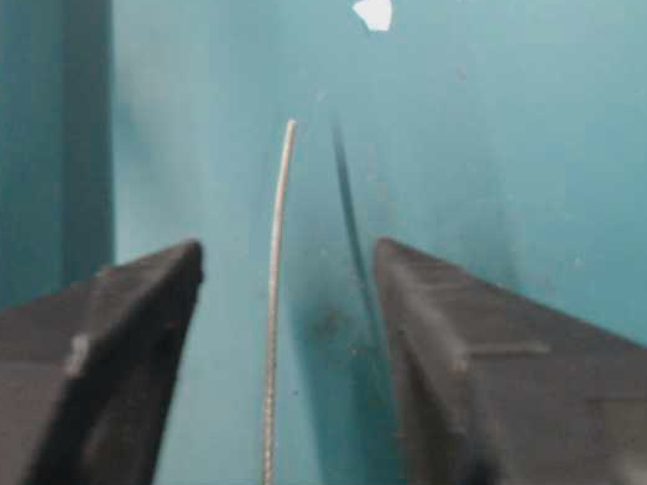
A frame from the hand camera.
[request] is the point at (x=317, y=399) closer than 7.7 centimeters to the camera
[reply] no
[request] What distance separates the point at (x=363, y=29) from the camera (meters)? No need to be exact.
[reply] 0.21 meters
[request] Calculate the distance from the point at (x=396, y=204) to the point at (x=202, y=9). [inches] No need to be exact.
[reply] 3 inches
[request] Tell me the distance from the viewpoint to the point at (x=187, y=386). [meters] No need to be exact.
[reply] 0.19 meters
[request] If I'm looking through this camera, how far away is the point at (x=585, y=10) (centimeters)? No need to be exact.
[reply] 21 centimeters
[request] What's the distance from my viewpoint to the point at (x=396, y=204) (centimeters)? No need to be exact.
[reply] 20 centimeters
